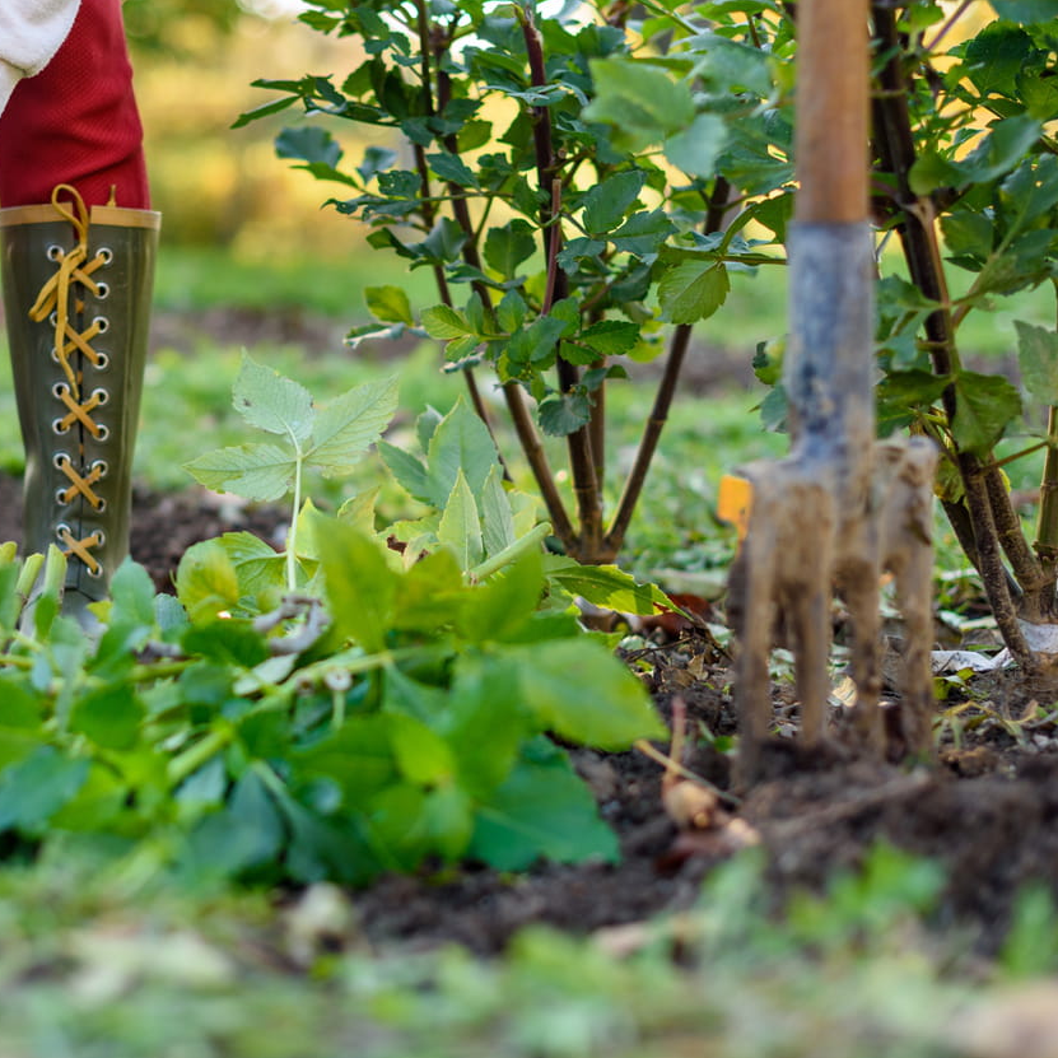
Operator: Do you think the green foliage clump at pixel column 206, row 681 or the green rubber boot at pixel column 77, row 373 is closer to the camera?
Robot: green foliage clump
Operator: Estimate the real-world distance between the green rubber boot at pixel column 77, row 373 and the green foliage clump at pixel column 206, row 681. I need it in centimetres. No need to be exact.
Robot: 54
